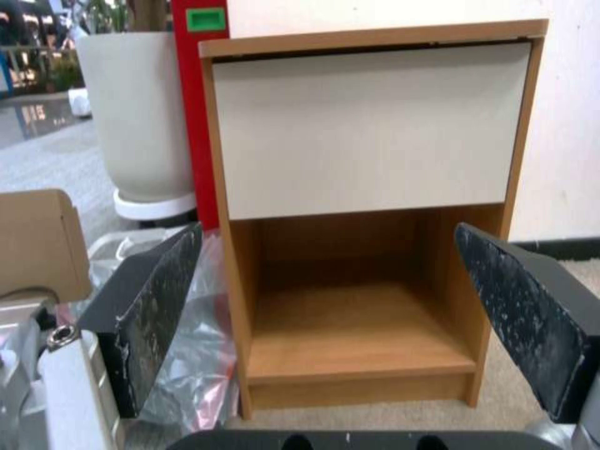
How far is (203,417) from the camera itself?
347 mm

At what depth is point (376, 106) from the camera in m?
0.36

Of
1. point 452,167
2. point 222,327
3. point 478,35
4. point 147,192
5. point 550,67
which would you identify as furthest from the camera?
point 147,192

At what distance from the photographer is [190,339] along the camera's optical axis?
44.1 centimetres

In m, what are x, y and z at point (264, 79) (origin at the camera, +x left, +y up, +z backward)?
(0.040, 0.125, -0.347)

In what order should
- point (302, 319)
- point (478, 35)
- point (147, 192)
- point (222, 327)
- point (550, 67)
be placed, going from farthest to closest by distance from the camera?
point (147, 192) → point (550, 67) → point (302, 319) → point (222, 327) → point (478, 35)

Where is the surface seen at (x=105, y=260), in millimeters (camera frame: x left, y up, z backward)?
(545, -76, -845)

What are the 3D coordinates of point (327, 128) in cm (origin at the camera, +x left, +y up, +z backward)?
(-3.3, 8.7, -36.7)

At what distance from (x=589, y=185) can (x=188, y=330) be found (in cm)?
96.9

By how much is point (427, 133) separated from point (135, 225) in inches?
39.13

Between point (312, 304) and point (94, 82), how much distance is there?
78.2cm

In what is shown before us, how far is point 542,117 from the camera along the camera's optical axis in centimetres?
70.2

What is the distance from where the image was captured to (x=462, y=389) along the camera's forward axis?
50.0 centimetres

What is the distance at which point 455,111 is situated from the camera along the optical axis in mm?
362

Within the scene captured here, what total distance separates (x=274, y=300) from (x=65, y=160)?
6.263 feet

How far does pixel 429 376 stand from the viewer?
490 millimetres

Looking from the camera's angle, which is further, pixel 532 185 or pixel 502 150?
pixel 532 185

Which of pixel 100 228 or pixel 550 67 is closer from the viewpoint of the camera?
pixel 550 67

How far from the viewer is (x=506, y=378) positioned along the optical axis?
53.7 cm

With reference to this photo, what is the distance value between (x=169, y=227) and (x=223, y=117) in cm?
72.8

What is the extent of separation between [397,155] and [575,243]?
761 millimetres

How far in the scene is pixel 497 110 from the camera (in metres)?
0.36

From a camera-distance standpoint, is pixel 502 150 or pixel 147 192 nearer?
pixel 502 150
